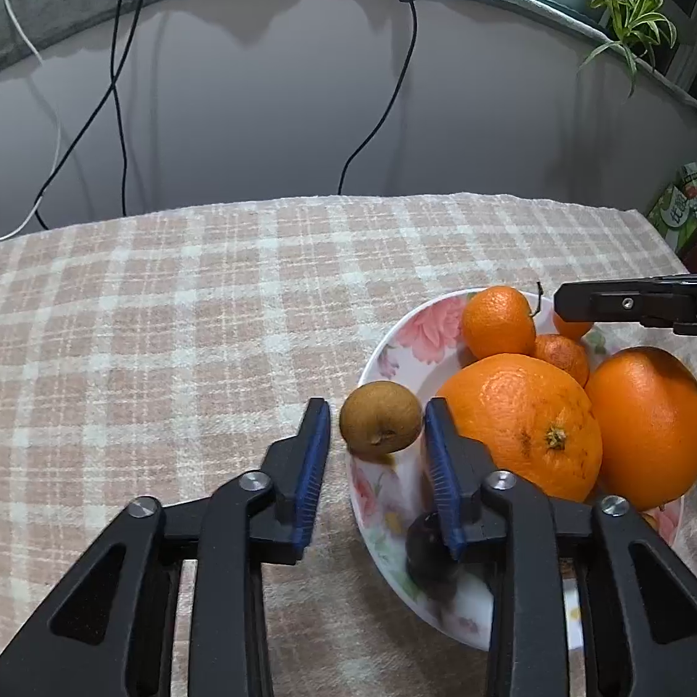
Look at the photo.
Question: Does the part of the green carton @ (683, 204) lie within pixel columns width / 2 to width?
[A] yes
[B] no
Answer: A

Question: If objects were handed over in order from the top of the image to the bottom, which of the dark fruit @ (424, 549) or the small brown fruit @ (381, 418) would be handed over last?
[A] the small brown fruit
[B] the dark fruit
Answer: B

